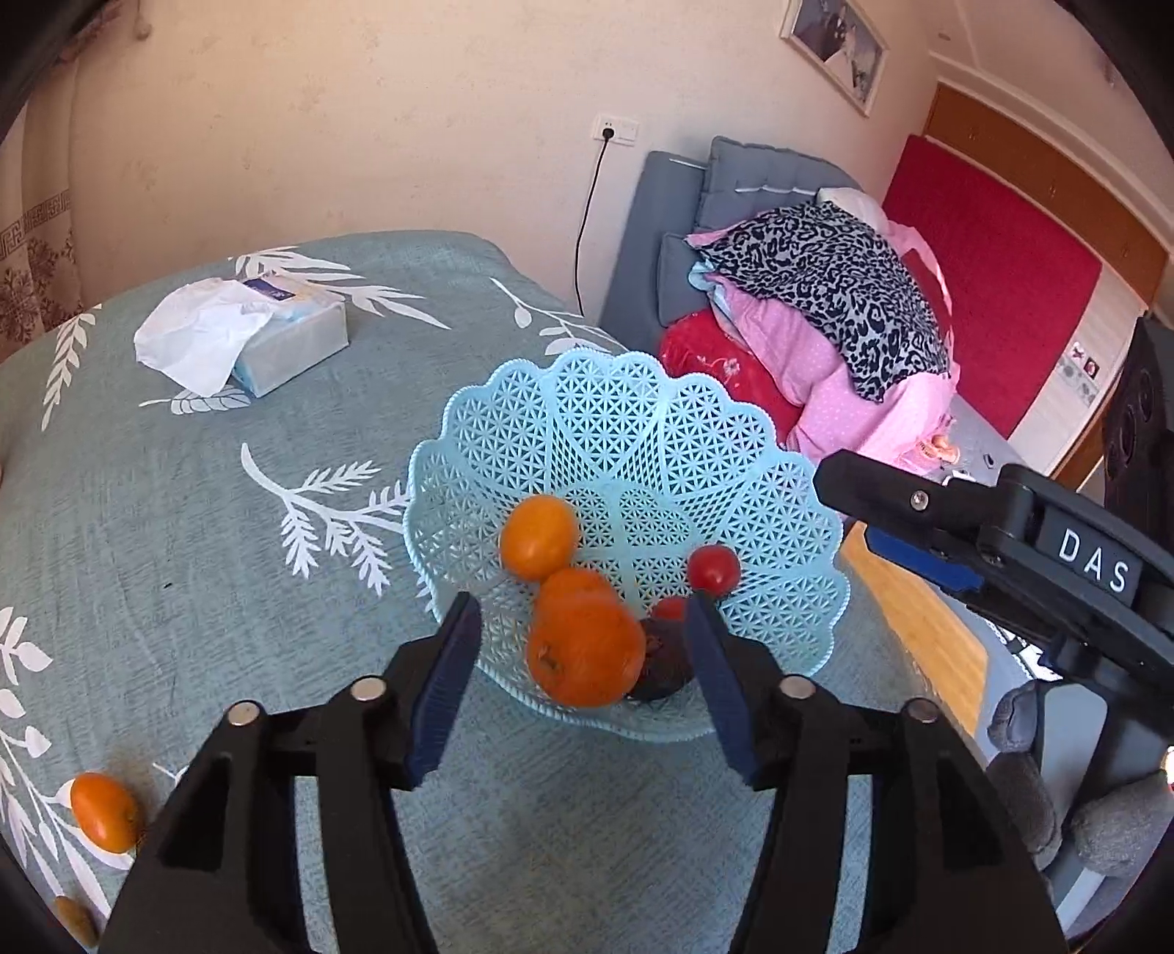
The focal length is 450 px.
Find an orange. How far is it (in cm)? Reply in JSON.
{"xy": [540, 534], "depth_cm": 20.4}
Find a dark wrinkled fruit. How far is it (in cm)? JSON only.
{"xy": [666, 664], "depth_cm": 16.7}
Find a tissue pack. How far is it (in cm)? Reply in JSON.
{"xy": [303, 332], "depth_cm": 26.2}
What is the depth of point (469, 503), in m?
0.221
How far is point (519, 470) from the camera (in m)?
0.253
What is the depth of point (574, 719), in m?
0.136
